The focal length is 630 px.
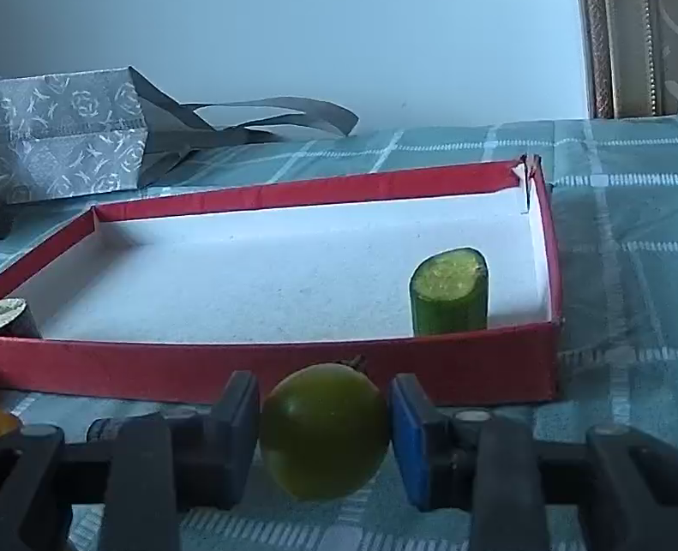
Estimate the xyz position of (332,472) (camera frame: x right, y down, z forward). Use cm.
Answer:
(-0.1, 4.0, 12.7)

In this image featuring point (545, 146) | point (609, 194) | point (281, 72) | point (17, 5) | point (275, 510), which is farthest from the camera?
point (17, 5)

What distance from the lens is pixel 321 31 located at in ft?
2.484

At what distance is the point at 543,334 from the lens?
21.5cm

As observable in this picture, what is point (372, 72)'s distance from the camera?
764 millimetres

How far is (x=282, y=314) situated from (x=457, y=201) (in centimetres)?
13.8

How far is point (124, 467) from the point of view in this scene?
7.8cm

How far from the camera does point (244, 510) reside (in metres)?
0.209

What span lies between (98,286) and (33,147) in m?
0.276

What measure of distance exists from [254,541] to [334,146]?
1.521ft

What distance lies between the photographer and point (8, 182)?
1.924ft

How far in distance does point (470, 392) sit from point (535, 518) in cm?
16.7

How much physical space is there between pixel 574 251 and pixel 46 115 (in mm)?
500

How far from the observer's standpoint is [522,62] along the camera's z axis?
2.298ft

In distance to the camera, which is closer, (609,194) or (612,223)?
(612,223)

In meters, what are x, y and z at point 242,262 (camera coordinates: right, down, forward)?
(-0.059, -0.008, 0.389)

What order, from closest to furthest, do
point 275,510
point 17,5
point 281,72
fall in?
point 275,510
point 281,72
point 17,5

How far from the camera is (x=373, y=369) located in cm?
23.3

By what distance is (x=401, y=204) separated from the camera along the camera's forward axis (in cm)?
40.0

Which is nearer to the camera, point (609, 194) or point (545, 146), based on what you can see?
point (609, 194)

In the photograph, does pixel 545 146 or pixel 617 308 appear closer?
pixel 617 308

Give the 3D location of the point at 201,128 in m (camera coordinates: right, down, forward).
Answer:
(-0.149, -0.159, 0.669)

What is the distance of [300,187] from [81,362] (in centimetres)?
19.8
